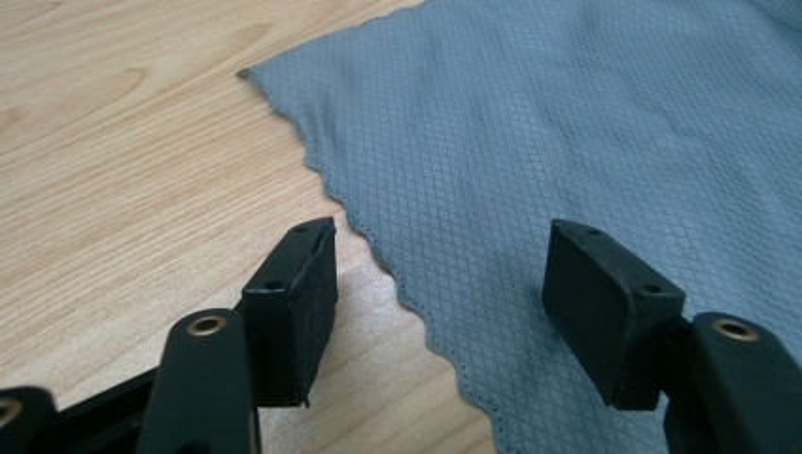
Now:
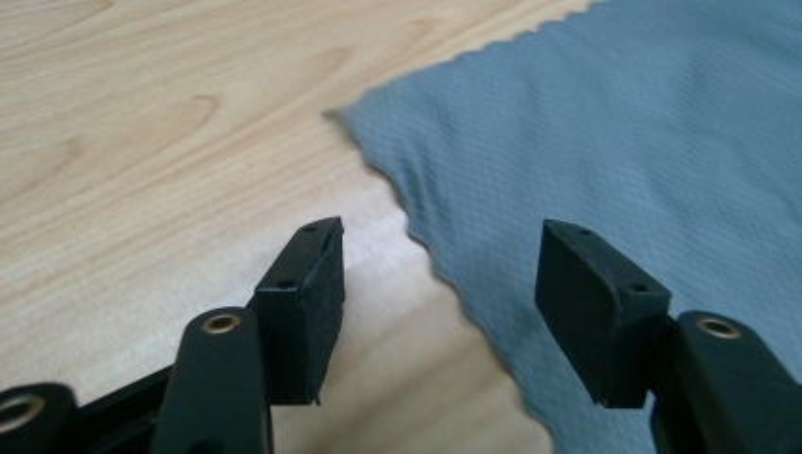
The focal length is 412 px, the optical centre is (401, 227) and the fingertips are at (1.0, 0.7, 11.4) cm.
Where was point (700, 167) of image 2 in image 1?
[587, 94]
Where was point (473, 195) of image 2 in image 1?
[368, 129]
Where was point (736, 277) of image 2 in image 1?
[615, 182]
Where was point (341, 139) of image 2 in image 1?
[252, 94]
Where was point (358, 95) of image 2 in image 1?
[270, 56]
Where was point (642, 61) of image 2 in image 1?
[537, 13]
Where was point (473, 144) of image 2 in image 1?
[372, 90]
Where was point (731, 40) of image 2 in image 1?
out of view
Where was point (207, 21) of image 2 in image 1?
[143, 12]
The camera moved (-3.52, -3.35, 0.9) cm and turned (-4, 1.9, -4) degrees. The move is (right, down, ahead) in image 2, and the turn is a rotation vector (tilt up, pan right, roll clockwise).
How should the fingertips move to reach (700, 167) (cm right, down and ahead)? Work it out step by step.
Same point in image 1: (587, 94)
Lens distortion: small
Corrected for the turn = (587, 94) rotated by (4, -1.9, 4) degrees = (585, 77)
Disparity in x = 585 - 700 = -115 px
Pixels from centre = 585 - 401 = 184 px
Depth = (focal length * move right - pixels from centre * move ahead) / disparity = (412 * (-3.52) - 184 * 0.9) / (-115) = (-1450.24 - 165.6) / (-115) = -1615.84 / (-115) = 14.1 cm
Right of the camera: about 10.4 cm
Down from the camera: about -2.1 cm
Offset = (right, down, depth) - fingertips = (10.4, -2.1, 14.1) - (1.0, 0.7, 11.4) = (9.4, -2.8, 2.7) cm
Between the fingers? no
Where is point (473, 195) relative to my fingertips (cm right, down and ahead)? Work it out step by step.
Same point in image 1: (368, 129)
Lens distortion: small
Corrected for the turn = (368, 129) rotated by (4, -1.9, 4) degrees = (362, 95)
Disparity in x = 362 - 473 = -111 px
Pixels from centre = 362 - 401 = -39 px
Depth = (focal length * move right - pixels from centre * move ahead) / disparity = (412 * (-3.52) - (-39) * 0.9) / (-111) = (-1450.24 - (-35.1)) / (-111) = -1415.14 / (-111) = 12.7 cm
Right of the camera = (x - centre x) * depth / focal length = (473 - 401) * 12.7 / 412 = 2.2 cm
Down from the camera = (y - centre y) * depth / focal length = (195 - 227) * 12.7 / 412 = -1.0 cm
Offset = (right, down, depth) - fingertips = (2.2, -1.0, 12.7) - (1.0, 0.7, 11.4) = (1.2, -1.7, 1.3) cm
Between the fingers? no
